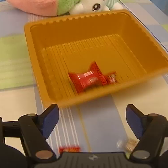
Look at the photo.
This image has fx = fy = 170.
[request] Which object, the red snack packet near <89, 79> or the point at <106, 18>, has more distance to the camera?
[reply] The point at <106, 18> is deeper.
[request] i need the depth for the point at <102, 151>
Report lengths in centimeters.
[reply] Close to 26.3 cm.
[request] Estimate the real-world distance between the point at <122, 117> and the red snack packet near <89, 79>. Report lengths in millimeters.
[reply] I get 98 mm.
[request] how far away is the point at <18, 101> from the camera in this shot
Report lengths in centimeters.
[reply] The point at <18, 101> sits about 30.6 cm away.
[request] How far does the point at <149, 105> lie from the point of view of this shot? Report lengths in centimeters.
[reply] Maybe 32.3 cm.
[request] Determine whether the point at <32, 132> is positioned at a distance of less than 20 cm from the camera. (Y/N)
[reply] Y.
